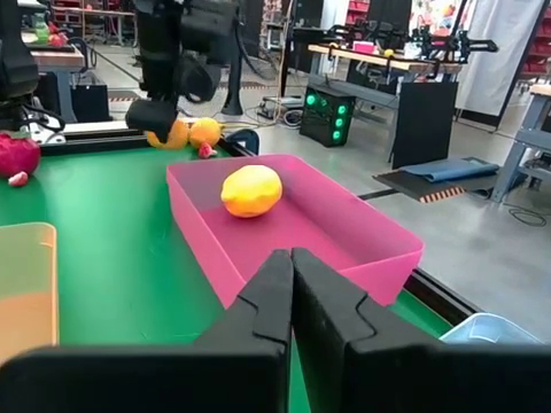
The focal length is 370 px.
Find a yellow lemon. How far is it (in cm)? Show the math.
Position in the image: (251, 185)
Opposite edges: (224, 204), (278, 177)
Size in pixels = √((278 − 224)² + (204 − 177)²) = 60 px
Real size ≈ 7.8 cm
Depth = focal length × real size ÷ size in pixels = 370 × 7.8 ÷ 60 = 48.1 cm
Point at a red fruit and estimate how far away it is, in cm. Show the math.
Position in the image: (12, 153)
Opposite edges: (6, 177), (16, 138)
Size in pixels = √((16 − 6)² + (177 − 138)²) = 40 px
Real size ≈ 5.6 cm
Depth = focal length × real size ÷ size in pixels = 370 × 5.6 ÷ 40 = 51.8 cm
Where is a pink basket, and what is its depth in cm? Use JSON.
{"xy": [320, 219], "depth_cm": 47.3}
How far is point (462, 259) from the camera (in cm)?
202.2
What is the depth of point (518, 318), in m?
1.639
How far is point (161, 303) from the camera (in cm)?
34.1
